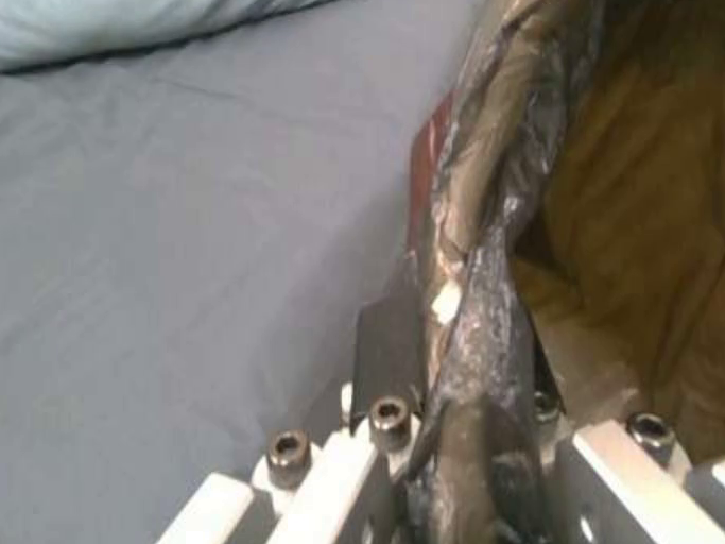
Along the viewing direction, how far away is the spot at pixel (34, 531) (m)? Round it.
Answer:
Roughly 0.29 m from the viewpoint.
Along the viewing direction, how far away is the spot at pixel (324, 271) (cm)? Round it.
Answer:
The camera is 38 cm from the spot at pixel (324, 271).
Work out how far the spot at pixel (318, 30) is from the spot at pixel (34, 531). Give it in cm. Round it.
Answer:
Straight line: 51 cm.
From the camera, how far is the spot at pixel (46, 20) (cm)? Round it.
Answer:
Roughly 71 cm from the viewpoint.
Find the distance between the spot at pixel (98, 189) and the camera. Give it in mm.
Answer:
Roughly 501 mm.
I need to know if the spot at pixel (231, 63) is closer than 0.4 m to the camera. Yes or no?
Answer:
No
